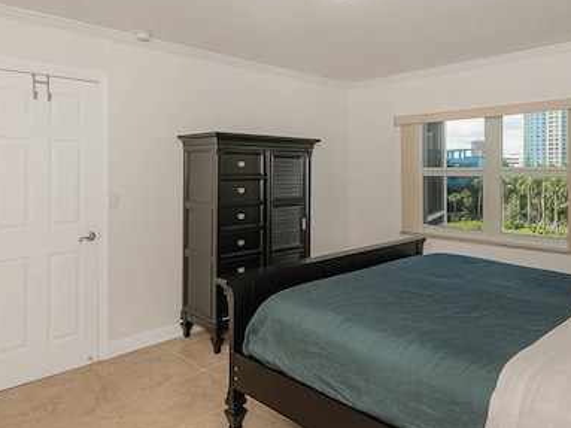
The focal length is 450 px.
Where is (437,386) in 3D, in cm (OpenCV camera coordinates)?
(57, 64, 174)

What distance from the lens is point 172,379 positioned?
3193 mm

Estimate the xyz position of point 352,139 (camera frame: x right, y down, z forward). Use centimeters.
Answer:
(80, -91, 534)

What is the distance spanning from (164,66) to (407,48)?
2081mm

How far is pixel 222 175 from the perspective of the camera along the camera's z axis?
3593 mm

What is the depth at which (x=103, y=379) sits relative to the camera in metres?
3.20

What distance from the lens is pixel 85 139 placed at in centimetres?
331

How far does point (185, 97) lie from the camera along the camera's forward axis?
385cm

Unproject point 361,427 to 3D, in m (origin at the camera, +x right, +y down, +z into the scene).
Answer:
(0.32, 0.90, 1.98)

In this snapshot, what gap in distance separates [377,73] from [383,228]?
1.71 m

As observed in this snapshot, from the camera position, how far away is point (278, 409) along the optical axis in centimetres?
234

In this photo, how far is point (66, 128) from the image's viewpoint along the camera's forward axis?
10.5ft

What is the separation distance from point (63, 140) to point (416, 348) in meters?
2.74

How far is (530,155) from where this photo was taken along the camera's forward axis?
4.05m

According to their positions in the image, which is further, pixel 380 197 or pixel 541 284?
pixel 380 197

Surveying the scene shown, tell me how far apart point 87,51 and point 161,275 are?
6.15 ft

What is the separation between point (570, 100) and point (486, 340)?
8.75 feet

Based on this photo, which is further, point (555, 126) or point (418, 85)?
point (418, 85)

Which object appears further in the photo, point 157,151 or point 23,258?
point 157,151

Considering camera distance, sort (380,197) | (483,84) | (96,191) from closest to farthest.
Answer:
1. (96,191)
2. (483,84)
3. (380,197)

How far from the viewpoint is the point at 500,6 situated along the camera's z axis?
282 cm

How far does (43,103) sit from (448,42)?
3.14 metres

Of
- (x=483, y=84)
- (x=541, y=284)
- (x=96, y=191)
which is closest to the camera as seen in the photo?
(x=541, y=284)
